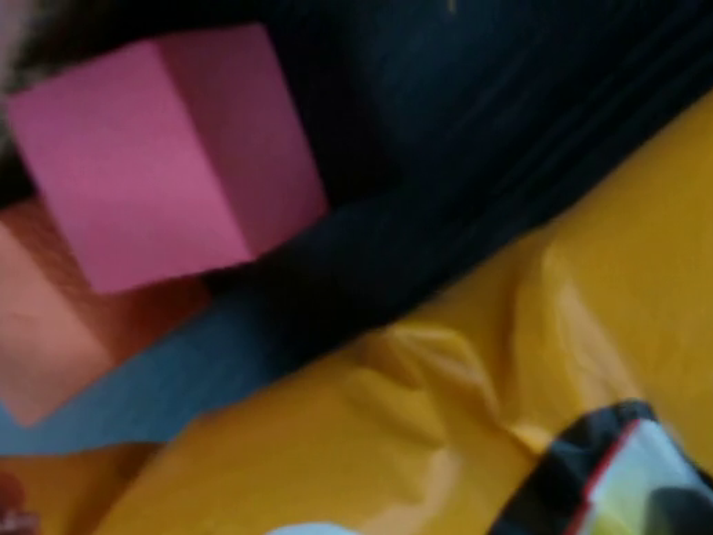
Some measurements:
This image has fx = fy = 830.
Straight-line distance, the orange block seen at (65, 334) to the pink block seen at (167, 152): 0.048 m.
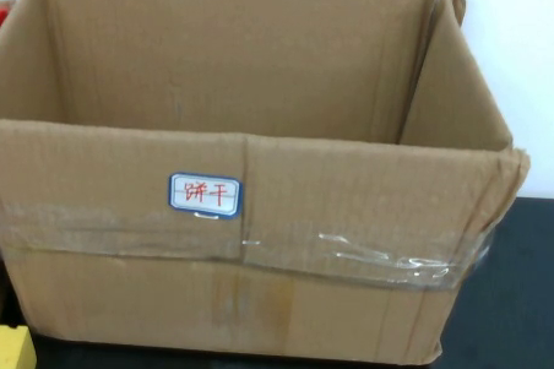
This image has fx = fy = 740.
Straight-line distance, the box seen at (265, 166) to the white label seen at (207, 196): 0.037 m.
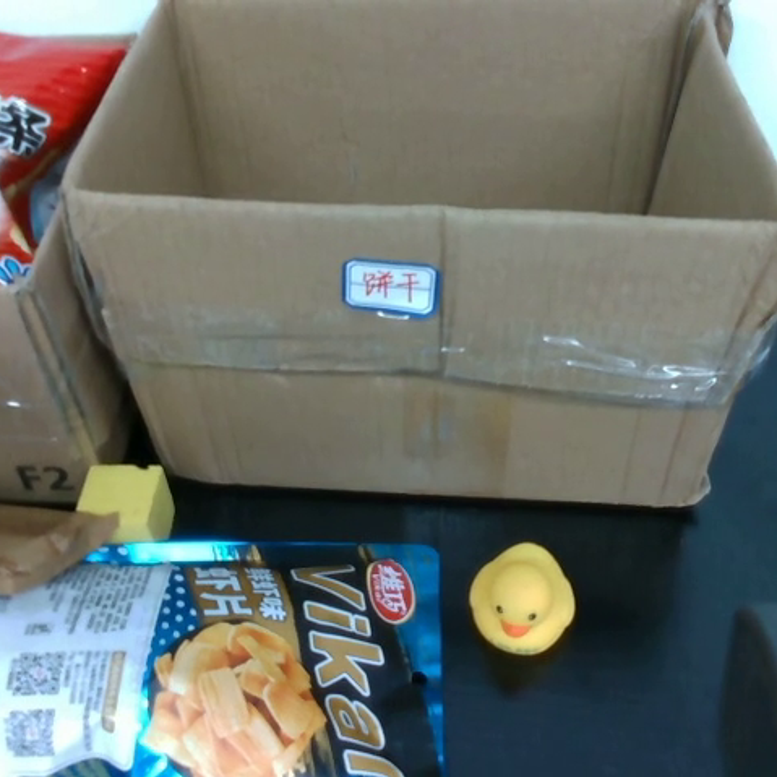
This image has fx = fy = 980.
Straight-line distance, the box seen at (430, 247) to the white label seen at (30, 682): 0.233 m.
